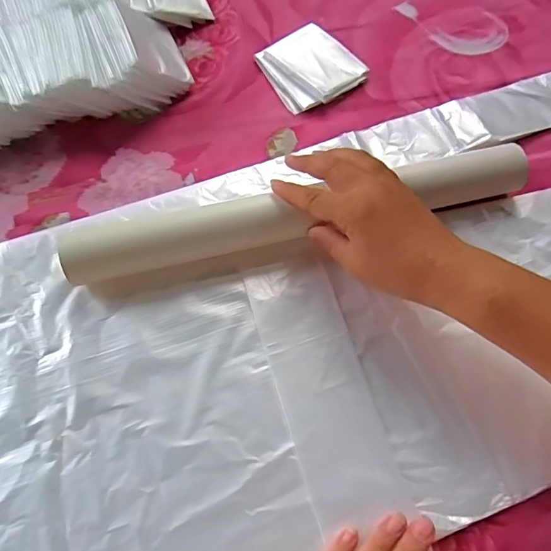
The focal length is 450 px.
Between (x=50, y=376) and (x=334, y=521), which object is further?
(x=50, y=376)

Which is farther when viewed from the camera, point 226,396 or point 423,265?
point 226,396

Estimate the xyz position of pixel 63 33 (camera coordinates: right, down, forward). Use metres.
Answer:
(-0.182, -0.208, 0.386)

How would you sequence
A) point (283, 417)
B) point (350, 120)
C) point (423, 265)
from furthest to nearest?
point (350, 120) > point (283, 417) > point (423, 265)

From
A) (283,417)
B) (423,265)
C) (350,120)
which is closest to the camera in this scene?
(423,265)

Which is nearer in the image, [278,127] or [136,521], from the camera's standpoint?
[136,521]

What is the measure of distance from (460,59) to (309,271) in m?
0.280

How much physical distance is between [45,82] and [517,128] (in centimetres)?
40.7

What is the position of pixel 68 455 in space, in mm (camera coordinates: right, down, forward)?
(-138, 120, 300)

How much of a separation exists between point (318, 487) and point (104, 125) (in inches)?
13.82

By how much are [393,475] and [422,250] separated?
0.149 metres

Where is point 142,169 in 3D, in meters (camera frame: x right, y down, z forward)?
(-0.115, -0.092, 0.391)

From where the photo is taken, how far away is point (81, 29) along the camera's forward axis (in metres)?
0.387

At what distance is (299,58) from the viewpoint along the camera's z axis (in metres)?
0.429

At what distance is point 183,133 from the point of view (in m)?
0.409

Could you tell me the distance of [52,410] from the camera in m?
0.310

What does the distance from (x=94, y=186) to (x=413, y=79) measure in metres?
0.313

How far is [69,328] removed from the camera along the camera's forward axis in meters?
0.335

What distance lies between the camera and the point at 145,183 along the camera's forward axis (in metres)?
0.384

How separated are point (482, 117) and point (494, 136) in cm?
2.1

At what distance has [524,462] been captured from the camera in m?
0.299

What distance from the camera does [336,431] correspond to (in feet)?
1.011

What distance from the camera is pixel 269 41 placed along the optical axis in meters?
0.455
